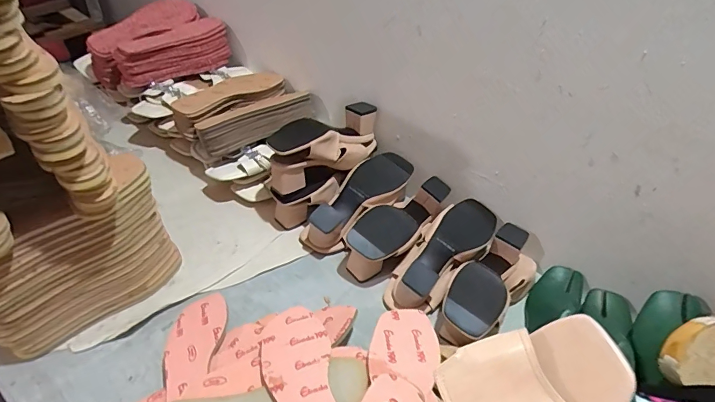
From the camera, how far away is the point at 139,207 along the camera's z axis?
0.61m

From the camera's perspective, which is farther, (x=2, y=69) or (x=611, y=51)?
(x=611, y=51)

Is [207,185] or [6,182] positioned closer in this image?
[6,182]

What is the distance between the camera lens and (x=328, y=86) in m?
1.03

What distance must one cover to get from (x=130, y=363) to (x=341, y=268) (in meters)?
0.35

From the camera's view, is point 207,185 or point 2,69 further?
point 207,185

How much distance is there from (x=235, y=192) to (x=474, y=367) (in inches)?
24.66

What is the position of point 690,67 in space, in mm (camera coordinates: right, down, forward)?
(387, -155, 498)

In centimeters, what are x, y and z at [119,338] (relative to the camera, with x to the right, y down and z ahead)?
(-34.8, 20.0, 62.6)

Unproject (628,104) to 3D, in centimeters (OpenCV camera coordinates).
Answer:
(35.4, -12.6, 56.1)

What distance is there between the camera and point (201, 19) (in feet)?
3.35

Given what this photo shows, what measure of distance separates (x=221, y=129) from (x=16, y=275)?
40.1cm

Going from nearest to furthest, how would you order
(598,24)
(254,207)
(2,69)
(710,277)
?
(2,69)
(598,24)
(710,277)
(254,207)

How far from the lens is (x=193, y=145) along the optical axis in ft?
2.93

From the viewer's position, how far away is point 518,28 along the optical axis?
0.60 metres

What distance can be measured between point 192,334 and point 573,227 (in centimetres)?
61.6

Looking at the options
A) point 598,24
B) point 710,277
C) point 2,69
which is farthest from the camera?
point 710,277

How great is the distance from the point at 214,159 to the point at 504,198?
55.6 cm

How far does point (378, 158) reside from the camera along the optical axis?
32.58 inches

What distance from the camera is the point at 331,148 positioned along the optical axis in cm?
74.1

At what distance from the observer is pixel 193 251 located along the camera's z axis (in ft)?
2.48

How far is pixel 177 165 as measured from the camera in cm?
91.3

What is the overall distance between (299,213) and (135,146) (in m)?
0.43
